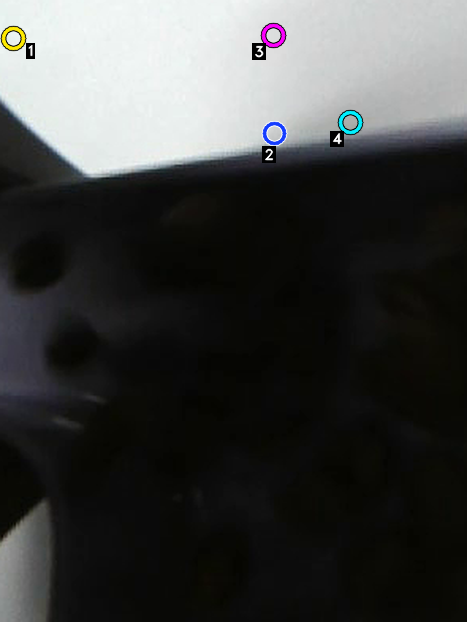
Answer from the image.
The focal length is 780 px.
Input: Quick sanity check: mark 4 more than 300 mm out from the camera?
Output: no
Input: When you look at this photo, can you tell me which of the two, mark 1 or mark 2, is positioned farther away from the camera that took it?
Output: mark 1
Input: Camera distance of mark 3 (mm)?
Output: approx. 124 mm
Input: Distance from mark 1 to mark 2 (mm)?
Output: approx. 87 mm
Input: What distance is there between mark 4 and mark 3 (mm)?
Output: approx. 25 mm
